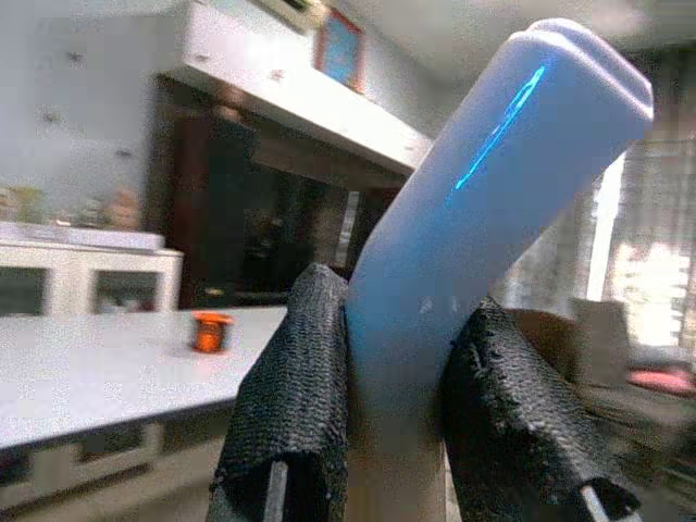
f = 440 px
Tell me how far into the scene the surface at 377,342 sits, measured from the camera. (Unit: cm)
Estimated at 7.3 cm.

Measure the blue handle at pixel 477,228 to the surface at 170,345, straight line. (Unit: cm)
Straight line: 96.5 cm.

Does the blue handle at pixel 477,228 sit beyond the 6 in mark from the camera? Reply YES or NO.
NO

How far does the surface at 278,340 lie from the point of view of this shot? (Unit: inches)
Maybe 2.8 in.

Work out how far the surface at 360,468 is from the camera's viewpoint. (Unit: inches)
Roughly 3.2 in from the viewpoint.

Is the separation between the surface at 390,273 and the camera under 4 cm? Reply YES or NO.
NO

